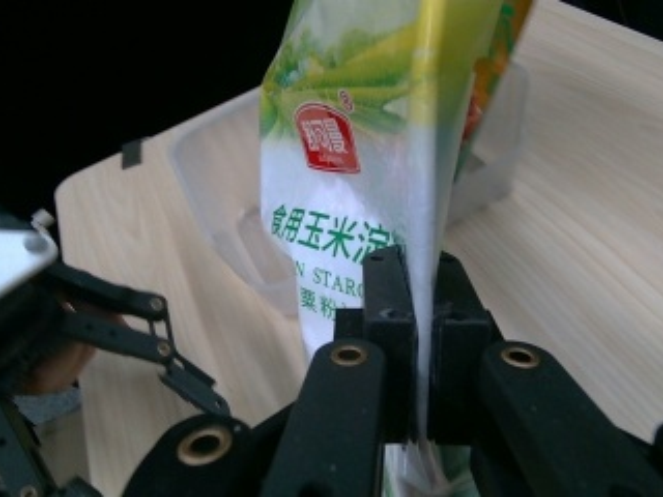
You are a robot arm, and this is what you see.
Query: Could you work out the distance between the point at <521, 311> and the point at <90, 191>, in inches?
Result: about 17.1in
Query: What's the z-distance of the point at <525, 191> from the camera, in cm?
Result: about 35.0cm
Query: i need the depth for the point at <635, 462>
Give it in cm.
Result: about 4.6cm
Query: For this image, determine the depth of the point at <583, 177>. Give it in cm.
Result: about 34.5cm
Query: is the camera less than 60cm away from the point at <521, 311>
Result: yes
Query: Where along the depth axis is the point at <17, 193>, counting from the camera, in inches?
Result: about 37.9in
